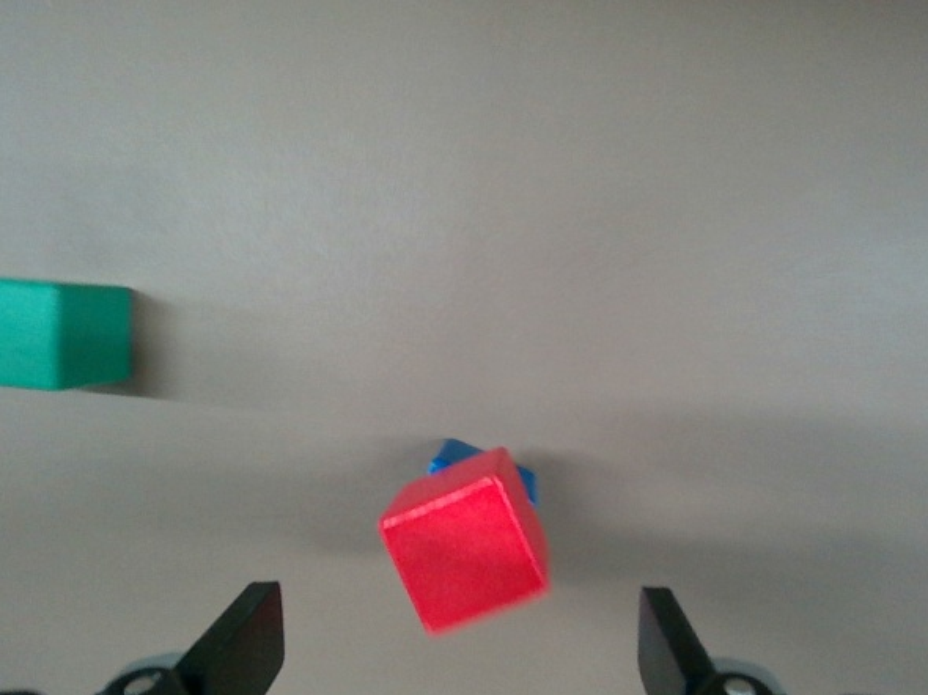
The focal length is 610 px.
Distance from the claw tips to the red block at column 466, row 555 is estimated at 5.0 cm.
